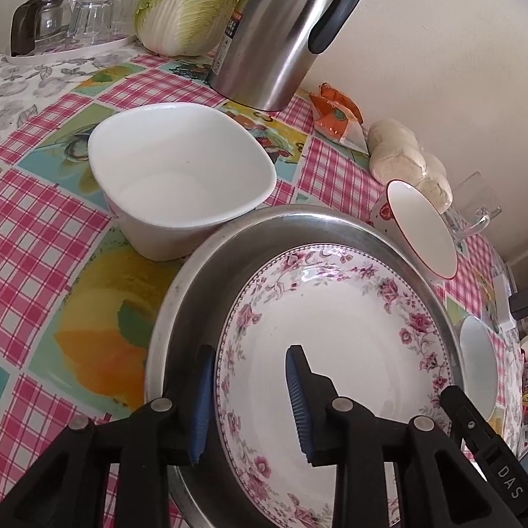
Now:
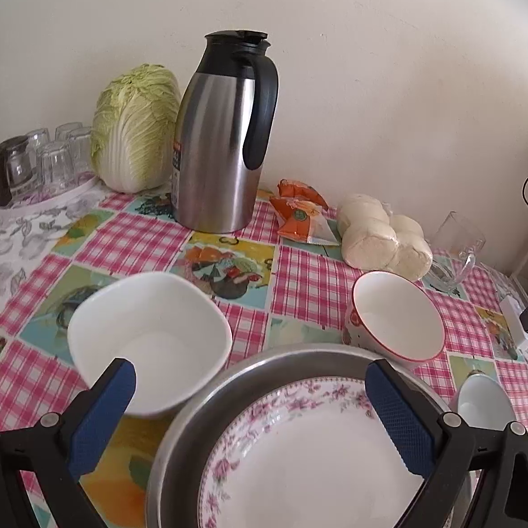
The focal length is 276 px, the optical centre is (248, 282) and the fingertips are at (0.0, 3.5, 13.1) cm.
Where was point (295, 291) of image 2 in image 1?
[322, 177]
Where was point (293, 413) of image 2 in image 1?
[321, 278]
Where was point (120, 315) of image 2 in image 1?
[150, 143]
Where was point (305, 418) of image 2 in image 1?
[329, 289]
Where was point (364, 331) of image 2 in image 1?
[394, 226]
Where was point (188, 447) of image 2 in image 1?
[208, 283]
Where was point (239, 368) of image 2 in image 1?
[279, 212]
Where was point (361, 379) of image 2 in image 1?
[389, 266]
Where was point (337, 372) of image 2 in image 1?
[368, 251]
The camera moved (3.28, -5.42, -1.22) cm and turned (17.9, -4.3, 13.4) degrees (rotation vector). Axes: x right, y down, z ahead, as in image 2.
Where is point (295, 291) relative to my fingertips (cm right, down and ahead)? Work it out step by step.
In image 1: (322, 177)
Lens distortion: too large to triangulate
Depth ~ 32.1 cm
Right of the camera = (x - centre x) * depth / focal length = (295 - 248) * 32.1 / 276 = 5.5 cm
Down from the camera = (y - centre y) * depth / focal length = (291 - 282) * 32.1 / 276 = 1.0 cm
Offset = (right, down, depth) - fingertips = (5.5, 1.0, 32.1) - (0.0, 3.5, 13.1) = (5.5, -2.5, 19.0) cm
Is that point where the fingertips would close? no
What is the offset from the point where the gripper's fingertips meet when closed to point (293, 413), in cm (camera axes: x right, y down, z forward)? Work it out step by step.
In image 1: (321, 278)
Lens distortion: too large to triangulate
Depth ~ 17.9 cm
Right of the camera ~ 3.2 cm
Down from the camera ~ 9.3 cm
Offset = (right, down, depth) - fingertips = (3.2, 9.3, 17.9) - (0.0, 3.5, 13.1) = (3.2, 5.8, 4.8) cm
Is that point where the fingertips would close? no
